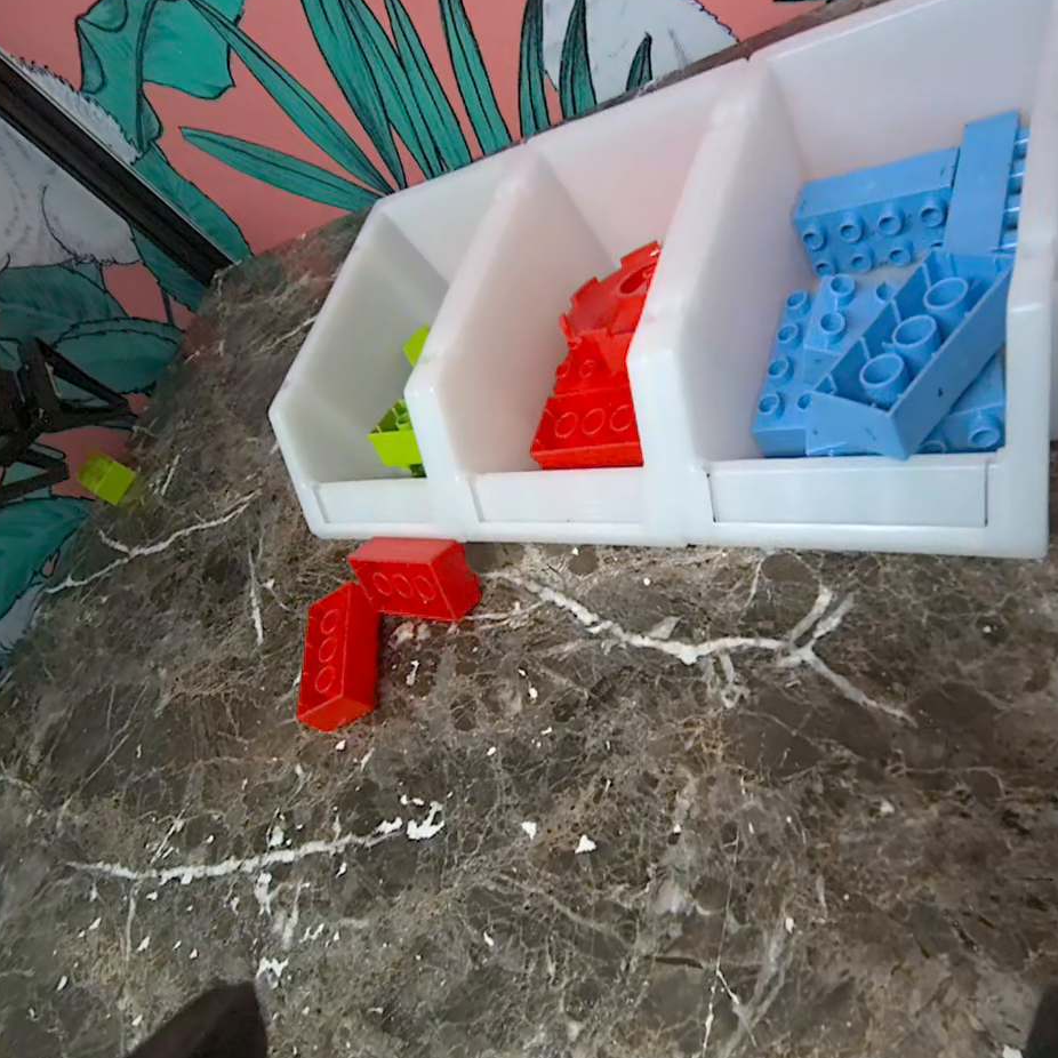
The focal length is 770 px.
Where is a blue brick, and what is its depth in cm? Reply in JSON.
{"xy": [865, 217], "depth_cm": 30.7}
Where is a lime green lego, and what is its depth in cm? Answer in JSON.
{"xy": [103, 474], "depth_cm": 67.1}
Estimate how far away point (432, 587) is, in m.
0.362
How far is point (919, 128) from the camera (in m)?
0.301
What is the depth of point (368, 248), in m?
0.434
